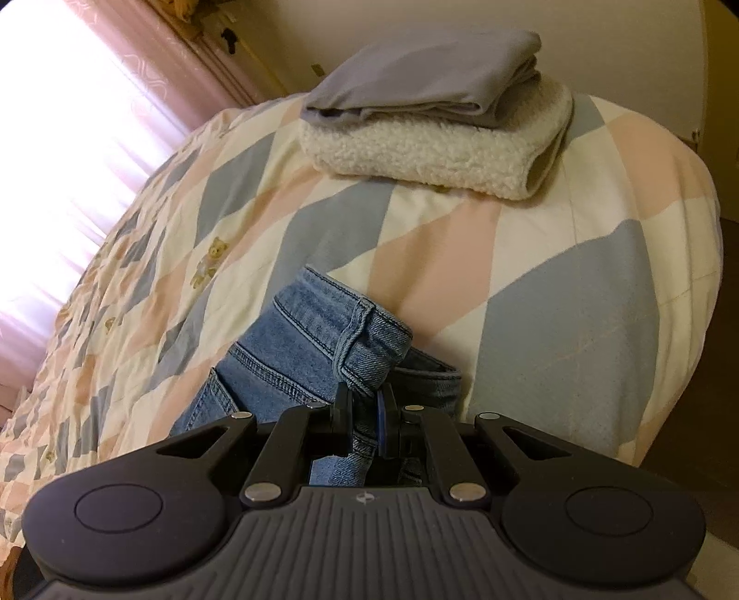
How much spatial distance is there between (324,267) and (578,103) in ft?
1.140

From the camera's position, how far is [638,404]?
5.60 inches

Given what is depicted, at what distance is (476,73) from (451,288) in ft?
0.614

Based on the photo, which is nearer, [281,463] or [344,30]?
[281,463]

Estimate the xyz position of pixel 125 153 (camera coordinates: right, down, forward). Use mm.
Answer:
(-1272, -833, 1354)

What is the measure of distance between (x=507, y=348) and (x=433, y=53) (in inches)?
11.22

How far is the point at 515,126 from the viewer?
0.790 feet

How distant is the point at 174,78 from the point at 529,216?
1978 millimetres

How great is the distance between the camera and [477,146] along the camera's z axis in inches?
9.60

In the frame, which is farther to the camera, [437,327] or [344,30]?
[344,30]

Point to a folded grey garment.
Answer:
[425, 78]

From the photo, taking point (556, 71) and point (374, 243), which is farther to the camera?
point (556, 71)

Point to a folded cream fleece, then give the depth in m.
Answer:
(439, 153), 0.266 m

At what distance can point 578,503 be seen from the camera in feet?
0.153

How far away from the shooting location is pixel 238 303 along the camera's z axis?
380 mm

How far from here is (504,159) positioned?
0.232 m

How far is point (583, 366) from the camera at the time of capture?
15.8 centimetres

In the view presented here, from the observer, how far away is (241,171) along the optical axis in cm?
51.5

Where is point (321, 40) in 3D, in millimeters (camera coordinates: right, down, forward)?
(-237, -1451, 1424)
